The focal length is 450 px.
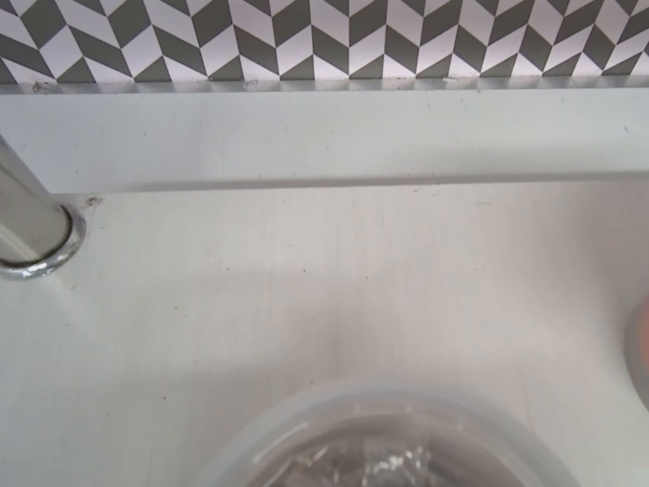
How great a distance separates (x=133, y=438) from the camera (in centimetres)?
13.0

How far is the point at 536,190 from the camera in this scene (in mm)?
177

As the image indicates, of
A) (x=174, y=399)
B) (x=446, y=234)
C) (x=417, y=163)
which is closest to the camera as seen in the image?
(x=174, y=399)

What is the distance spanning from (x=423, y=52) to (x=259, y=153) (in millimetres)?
130

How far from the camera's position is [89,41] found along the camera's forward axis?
0.311 meters

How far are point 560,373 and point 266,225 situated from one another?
111mm

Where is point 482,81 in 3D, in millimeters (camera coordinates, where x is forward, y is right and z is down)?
(324, 116, -108)

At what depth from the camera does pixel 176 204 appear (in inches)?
6.95

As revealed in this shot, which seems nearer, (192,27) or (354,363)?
(354,363)

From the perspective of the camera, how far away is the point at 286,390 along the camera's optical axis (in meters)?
0.136

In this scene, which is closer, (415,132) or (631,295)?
(631,295)

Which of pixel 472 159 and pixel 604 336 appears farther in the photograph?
pixel 472 159

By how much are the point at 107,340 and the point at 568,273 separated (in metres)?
0.157

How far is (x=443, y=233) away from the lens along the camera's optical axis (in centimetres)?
16.7

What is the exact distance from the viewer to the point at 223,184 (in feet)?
0.901

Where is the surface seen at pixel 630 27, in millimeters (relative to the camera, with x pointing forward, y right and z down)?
(293, 205, -135)

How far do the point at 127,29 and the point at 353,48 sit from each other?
14.3cm

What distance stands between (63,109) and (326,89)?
0.562 feet

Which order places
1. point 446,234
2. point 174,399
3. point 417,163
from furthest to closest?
point 417,163 > point 446,234 > point 174,399

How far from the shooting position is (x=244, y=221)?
6.78 inches

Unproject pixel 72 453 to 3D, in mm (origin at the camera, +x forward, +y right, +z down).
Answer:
(129, -69, 55)

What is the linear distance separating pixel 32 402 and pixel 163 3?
0.771 ft

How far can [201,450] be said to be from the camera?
5.02 inches
